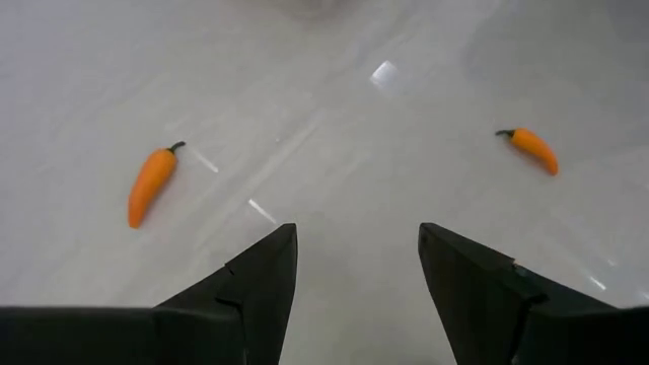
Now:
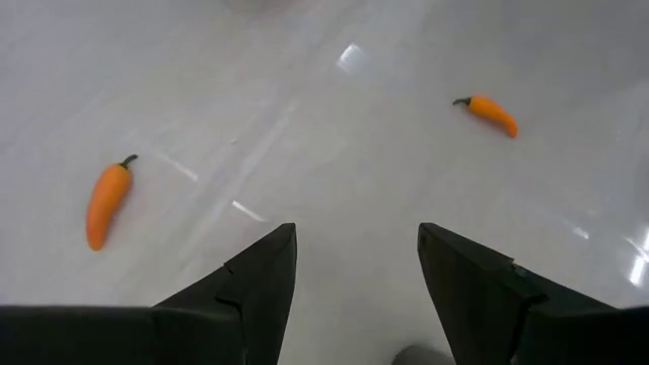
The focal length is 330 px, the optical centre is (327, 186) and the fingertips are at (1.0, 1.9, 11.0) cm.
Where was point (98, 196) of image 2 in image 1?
[144, 178]
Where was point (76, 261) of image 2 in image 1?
[114, 236]
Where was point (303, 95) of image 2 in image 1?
[335, 105]
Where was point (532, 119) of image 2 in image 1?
[576, 159]
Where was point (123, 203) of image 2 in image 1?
[166, 186]
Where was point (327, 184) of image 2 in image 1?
[344, 194]
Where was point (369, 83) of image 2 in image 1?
[403, 102]
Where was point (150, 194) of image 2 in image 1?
[189, 181]
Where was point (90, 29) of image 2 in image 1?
[155, 21]
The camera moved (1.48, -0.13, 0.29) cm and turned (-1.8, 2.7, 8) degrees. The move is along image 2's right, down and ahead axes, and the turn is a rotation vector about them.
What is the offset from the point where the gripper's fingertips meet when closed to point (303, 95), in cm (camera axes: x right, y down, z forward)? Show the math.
Match in image 1: (335, 105)
Lens distortion: small
With the camera's turn undone = (335, 105) rotated by (1.8, -2.7, -8) degrees = (307, 95)
Disparity in x = 307 − 303 = 4 px, too small to triangulate
Estimated depth ≈ 25.3 cm
Right of the camera = (x − centre x) × depth / focal length = (303 − 327) × 25.3 / 330 = -1.8 cm
Down from the camera = (y − centre y) × depth / focal length = (95 − 186) × 25.3 / 330 = -7.0 cm
Offset = (right, down, depth) − fingertips = (-1.8, -7.0, 25.3) − (1.0, 1.9, 11.0) = (-2.8, -8.9, 14.3) cm
Would closing now pinch that exact spot? no
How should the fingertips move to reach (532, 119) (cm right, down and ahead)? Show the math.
Match in image 1: (576, 159)
Lens distortion: small
With the camera's turn undone = (576, 159) rotated by (1.8, -2.7, -8) degrees = (547, 117)
Disparity in x = 547 − 532 = 15 px
Pixels from centre = 547 − 327 = 220 px
Depth = (focal length × move right − pixels from centre × move ahead) / disparity = (330 × 1.48 − 220 × 0.29) / 15 = (488.4 − 63.8) / 15 = 424.6 / 15 = 28.3 cm
Right of the camera ≈ 17.9 cm
Down from the camera ≈ -5.8 cm
Offset = (right, down, depth) − fingertips = (17.9, -5.8, 28.3) − (1.0, 1.9, 11.0) = (16.9, -7.7, 17.3) cm
Would closing now pinch that exact spot? no
